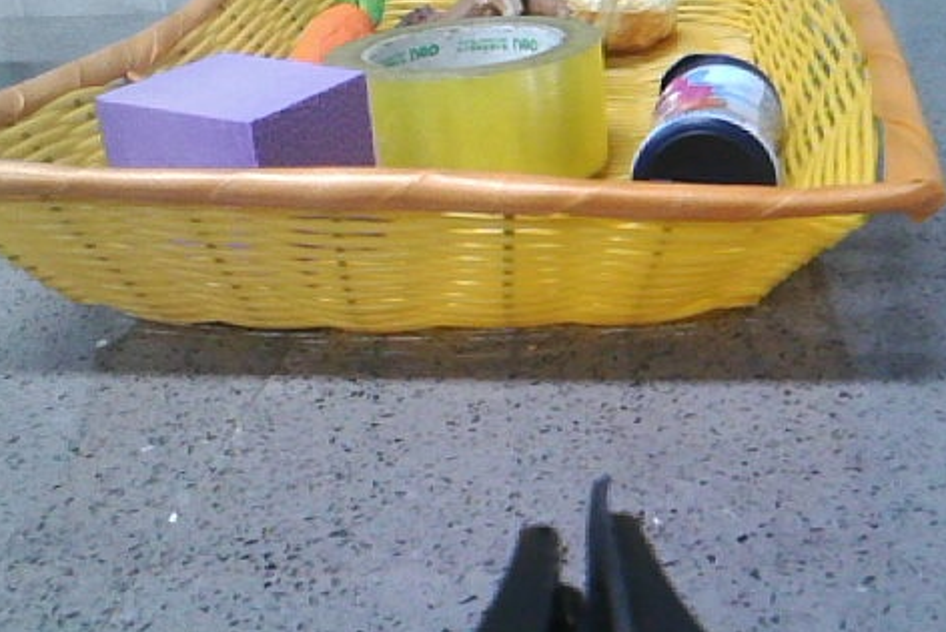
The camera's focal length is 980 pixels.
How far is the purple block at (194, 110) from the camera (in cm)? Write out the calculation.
Real size ≈ 8.2 cm
Edges: (99, 112), (367, 108)
Size in pixels = √((367 - 99)² + (112 - 108)²) = 268 px
Distance from the camera = focal length × real size / size in pixels = 980 × 8.2 / 268 = 30.0 cm
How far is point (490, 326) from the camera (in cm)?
30.9
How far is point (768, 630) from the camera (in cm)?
20.2
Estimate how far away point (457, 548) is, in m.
0.227
